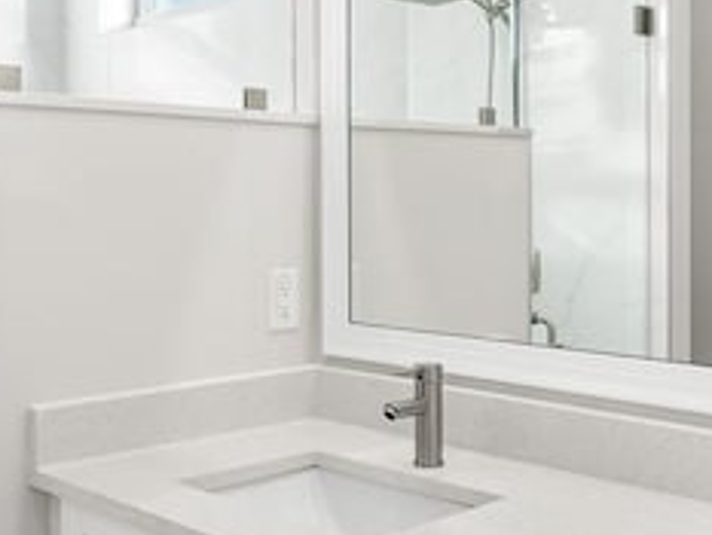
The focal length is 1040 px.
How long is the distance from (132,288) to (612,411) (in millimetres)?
789

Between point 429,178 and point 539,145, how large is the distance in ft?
0.84

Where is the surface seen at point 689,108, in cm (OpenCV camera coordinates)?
(48, -23, 149)

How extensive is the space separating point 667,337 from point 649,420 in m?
0.12

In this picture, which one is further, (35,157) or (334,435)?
(334,435)

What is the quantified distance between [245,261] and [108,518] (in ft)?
1.90

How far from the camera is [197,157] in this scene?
1807 mm

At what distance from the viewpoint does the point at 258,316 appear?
193 cm

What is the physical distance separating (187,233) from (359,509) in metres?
0.55

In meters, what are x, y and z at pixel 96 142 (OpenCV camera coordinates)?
(-0.42, -0.20, 1.65)

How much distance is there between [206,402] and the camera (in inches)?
71.9

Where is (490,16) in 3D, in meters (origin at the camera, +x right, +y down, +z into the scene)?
(0.23, -0.43, 1.76)

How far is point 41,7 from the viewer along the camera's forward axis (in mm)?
1751

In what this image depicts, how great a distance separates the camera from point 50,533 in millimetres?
1622

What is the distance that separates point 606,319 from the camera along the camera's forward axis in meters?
1.62

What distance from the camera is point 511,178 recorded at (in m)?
1.76

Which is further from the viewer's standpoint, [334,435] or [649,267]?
[334,435]

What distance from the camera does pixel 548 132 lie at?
5.51ft

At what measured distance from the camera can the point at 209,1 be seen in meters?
2.05

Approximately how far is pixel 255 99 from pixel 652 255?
2.71 feet

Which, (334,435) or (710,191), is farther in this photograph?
(334,435)
